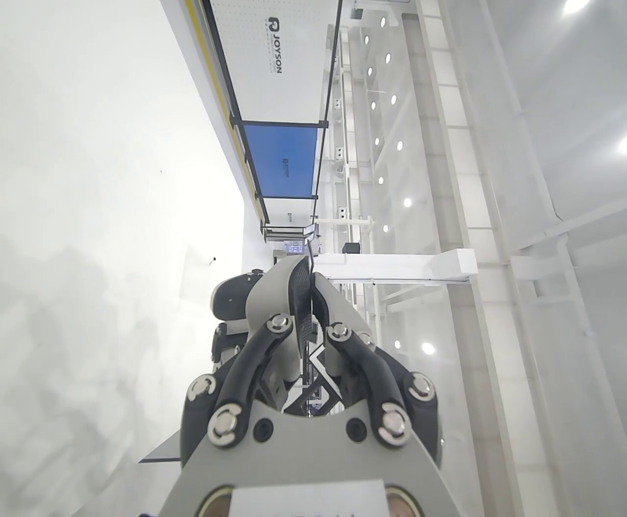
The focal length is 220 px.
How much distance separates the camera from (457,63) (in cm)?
365.9

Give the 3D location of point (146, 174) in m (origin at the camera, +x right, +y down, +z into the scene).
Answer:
(-0.204, -0.115, 0.277)

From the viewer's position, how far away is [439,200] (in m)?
3.738

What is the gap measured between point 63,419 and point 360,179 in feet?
18.556

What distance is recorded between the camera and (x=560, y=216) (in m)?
2.525

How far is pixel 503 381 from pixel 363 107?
5.983 meters

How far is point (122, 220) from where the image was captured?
0.245m

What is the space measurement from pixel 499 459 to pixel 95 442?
14.421 ft

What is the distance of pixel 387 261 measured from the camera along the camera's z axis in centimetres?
358.4

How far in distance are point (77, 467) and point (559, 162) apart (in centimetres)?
417.8

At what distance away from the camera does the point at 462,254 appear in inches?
117.39

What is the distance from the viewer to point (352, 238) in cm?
517.8

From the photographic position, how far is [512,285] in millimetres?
2995

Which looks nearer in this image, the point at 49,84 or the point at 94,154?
the point at 49,84

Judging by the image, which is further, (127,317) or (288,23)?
(288,23)

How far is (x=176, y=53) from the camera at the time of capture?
1.048ft

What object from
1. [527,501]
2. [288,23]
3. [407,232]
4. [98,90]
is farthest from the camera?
[407,232]

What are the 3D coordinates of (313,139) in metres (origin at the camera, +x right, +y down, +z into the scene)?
(0.068, -1.156, 2.018)

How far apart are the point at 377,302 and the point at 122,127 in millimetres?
5195

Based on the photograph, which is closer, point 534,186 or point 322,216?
point 534,186

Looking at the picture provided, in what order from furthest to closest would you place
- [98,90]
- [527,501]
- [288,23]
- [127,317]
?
[527,501]
[288,23]
[127,317]
[98,90]

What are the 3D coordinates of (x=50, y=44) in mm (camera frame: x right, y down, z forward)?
(-190, -163, 162)

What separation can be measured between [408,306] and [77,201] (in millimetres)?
4711
